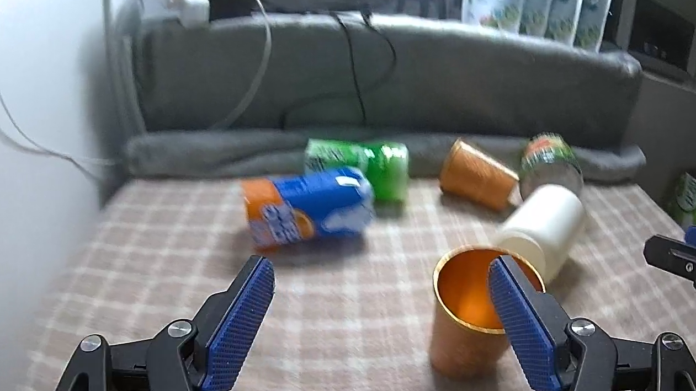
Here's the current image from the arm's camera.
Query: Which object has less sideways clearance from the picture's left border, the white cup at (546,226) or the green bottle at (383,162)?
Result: the green bottle
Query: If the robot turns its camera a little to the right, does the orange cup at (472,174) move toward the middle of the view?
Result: yes
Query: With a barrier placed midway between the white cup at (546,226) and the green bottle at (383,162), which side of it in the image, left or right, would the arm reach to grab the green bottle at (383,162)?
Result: left
